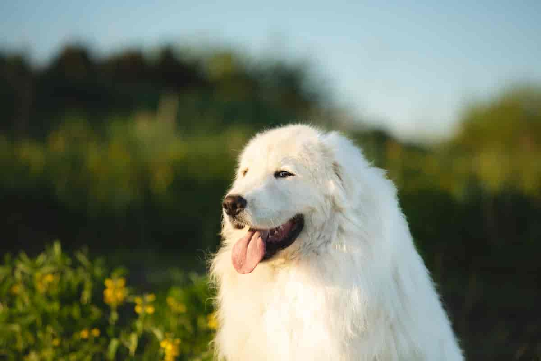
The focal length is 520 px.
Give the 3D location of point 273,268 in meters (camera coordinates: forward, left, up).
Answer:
(2.85, -0.02, -0.48)

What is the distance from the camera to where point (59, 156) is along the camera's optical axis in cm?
894

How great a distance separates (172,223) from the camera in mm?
8398

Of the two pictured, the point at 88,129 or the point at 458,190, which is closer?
the point at 458,190

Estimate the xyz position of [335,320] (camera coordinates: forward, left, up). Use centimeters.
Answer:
(263, -33, -71)

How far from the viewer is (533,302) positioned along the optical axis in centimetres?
676

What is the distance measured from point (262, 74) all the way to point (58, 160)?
14.4m

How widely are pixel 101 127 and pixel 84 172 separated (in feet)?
14.1

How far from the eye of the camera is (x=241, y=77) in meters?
22.2

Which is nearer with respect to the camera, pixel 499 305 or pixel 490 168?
pixel 499 305

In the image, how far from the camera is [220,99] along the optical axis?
19375mm

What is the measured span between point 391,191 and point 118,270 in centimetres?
233

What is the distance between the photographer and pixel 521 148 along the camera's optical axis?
13844mm

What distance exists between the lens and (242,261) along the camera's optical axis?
2.82 meters

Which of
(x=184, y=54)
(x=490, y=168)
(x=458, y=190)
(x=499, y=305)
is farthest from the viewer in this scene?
(x=184, y=54)

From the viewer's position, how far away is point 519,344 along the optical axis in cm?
520

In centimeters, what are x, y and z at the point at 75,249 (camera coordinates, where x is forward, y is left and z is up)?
(741, 278, -98)

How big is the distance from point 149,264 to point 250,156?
4597 mm

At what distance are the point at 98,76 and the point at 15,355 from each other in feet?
51.4

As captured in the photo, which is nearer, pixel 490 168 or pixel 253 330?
pixel 253 330

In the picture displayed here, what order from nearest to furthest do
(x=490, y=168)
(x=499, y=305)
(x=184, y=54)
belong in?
(x=499, y=305), (x=490, y=168), (x=184, y=54)

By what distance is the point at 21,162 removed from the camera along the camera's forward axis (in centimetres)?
843

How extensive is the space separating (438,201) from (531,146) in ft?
25.5
